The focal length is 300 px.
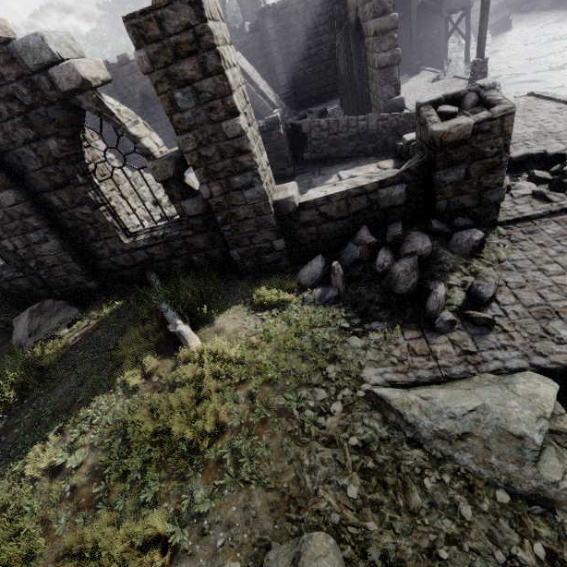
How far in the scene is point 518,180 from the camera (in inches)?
334

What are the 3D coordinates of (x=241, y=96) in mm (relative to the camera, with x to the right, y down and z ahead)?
(-812, -3604, 5742)

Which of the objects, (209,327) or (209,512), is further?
(209,327)

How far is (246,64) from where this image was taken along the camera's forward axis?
1714 cm

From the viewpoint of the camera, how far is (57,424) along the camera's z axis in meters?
4.90

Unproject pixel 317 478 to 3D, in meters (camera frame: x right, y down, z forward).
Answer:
(0.41, 2.39, 3.58)

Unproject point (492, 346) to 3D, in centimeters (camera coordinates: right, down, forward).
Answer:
(322, 98, 453)

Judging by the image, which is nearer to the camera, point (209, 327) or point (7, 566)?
point (7, 566)

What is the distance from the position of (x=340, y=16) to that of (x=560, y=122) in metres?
11.8

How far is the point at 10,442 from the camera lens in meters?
5.18

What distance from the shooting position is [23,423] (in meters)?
5.23

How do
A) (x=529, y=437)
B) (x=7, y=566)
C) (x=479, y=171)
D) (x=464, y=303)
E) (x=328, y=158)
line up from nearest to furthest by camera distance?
(x=529, y=437) → (x=7, y=566) → (x=464, y=303) → (x=479, y=171) → (x=328, y=158)

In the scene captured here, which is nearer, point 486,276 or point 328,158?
point 486,276

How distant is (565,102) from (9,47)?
16.2m

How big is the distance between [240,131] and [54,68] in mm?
3395

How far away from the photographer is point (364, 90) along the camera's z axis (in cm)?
1447

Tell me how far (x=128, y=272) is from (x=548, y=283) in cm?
943

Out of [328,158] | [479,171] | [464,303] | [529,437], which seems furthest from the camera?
[328,158]

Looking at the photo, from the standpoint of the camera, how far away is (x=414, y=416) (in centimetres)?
383

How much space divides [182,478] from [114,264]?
20.3ft

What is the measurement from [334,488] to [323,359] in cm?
191

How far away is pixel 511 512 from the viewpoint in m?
3.12

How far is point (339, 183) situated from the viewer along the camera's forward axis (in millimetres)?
9402
